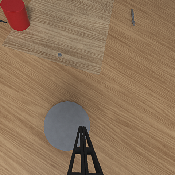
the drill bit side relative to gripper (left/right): right
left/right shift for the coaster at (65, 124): 29 mm left
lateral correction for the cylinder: 150 mm left
